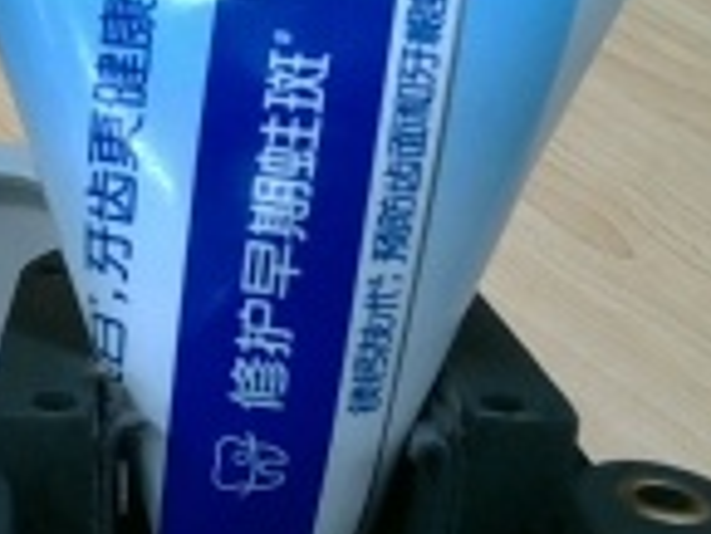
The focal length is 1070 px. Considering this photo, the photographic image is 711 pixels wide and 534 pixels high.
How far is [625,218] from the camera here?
0.307m

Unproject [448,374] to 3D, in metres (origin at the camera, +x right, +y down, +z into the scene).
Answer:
(0.007, 0.009, 0.088)

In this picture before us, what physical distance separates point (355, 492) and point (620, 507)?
0.020 metres

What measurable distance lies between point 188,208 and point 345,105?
0.044ft

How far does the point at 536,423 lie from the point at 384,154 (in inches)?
0.91

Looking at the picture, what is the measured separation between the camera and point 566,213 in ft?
1.001

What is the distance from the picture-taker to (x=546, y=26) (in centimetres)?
7.7

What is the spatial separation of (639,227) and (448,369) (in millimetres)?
227

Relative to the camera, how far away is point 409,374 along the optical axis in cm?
8.4

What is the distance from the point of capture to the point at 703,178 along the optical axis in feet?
1.041

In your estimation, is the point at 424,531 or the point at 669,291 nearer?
the point at 424,531

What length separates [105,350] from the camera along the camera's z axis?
0.272ft

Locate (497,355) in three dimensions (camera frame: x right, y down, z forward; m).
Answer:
(0.011, 0.007, 0.092)

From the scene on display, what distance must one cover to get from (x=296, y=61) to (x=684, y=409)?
0.727ft

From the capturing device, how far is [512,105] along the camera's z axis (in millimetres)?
79

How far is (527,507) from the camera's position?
84 millimetres

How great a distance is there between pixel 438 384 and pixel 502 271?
0.674 ft

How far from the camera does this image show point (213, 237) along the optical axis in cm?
7.7

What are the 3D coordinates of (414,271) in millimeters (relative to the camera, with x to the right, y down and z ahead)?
(4, 0, 81)

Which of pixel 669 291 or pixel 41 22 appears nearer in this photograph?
pixel 41 22
